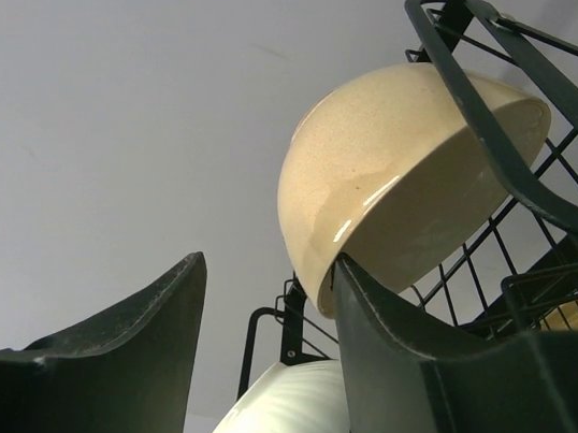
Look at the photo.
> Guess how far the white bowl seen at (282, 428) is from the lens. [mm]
177 mm
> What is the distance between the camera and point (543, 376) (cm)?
3.2 cm
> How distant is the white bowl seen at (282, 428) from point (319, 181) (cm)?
10.5 cm
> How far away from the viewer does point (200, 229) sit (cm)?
43.0 cm
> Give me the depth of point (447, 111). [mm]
132 mm
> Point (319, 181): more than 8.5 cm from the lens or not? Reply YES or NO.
YES
